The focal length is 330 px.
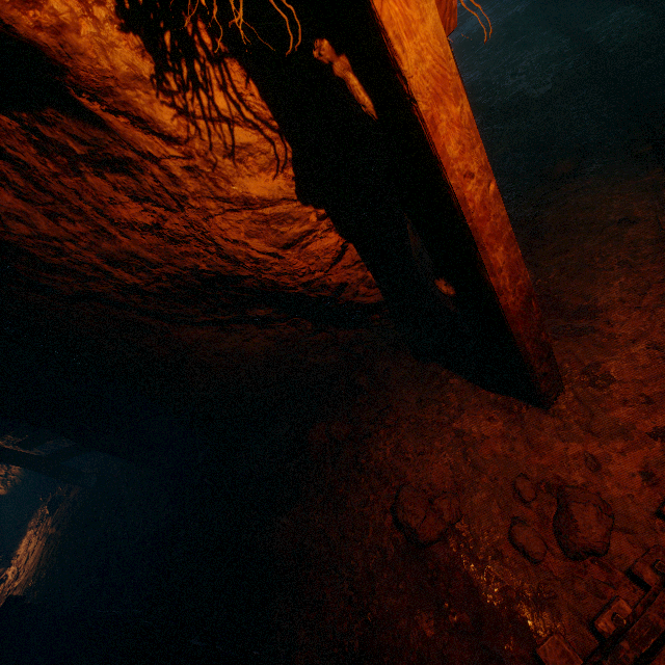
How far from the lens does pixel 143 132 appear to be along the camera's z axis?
183 cm

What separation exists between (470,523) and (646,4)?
24.5ft

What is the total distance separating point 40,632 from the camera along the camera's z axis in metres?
4.31

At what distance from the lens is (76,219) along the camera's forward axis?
7.92 ft

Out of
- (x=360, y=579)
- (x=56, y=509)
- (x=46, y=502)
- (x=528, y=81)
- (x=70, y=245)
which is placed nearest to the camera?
(x=70, y=245)

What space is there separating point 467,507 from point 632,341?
6.10 feet

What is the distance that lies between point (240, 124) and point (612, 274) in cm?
332

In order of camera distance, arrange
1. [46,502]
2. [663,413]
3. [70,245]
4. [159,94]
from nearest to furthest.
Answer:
[159,94], [663,413], [70,245], [46,502]

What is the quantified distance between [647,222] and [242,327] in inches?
158

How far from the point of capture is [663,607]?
1.71m

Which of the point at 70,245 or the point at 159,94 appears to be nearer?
the point at 159,94

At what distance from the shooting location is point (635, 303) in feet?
9.20

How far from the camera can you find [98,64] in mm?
1536

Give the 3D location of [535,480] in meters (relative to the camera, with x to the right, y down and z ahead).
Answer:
(1.54, 1.12, 2.52)

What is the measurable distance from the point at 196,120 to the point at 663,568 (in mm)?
3496

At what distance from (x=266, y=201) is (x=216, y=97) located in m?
0.60

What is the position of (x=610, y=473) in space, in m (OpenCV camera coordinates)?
(1.91, 0.97, 2.28)

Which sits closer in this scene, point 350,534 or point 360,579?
point 360,579

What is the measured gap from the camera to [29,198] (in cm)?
230

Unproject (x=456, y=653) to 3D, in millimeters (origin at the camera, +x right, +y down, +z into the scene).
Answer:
(812, 2096, 2174)

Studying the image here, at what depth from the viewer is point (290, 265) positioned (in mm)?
2568

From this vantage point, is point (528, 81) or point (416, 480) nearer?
point (416, 480)

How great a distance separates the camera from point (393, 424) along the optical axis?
334 centimetres
